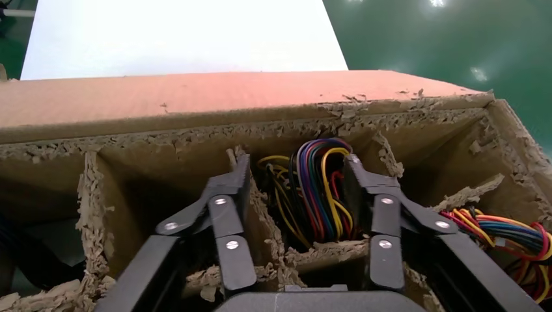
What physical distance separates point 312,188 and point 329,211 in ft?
0.056

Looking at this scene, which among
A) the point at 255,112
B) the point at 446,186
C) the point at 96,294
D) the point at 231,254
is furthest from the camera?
the point at 446,186

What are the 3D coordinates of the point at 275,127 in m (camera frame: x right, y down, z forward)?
(-0.002, -0.020, 0.176)

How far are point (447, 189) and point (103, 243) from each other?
263mm

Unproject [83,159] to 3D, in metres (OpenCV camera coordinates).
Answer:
(-0.110, 0.000, 0.159)

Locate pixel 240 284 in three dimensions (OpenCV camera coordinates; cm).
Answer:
(-1.0, 3.4, 7.7)

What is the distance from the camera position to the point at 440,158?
25.6 centimetres

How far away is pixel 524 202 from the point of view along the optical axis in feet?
0.647

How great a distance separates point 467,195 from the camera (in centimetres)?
19.6

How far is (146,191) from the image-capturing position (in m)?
0.201

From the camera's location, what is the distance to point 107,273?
13.3 centimetres

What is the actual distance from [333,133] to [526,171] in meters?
0.139

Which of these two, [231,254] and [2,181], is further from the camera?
[2,181]

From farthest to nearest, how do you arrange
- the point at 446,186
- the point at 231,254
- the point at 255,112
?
the point at 446,186 → the point at 255,112 → the point at 231,254

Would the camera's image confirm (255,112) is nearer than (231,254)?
No

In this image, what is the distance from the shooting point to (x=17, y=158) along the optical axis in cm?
14.9

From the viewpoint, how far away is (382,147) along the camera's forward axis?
194 millimetres

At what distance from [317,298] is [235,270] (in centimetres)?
2.6

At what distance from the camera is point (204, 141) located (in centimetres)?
17.1

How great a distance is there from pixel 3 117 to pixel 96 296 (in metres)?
0.107

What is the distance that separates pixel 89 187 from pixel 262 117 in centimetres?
10.0

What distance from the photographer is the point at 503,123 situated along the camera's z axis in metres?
0.210
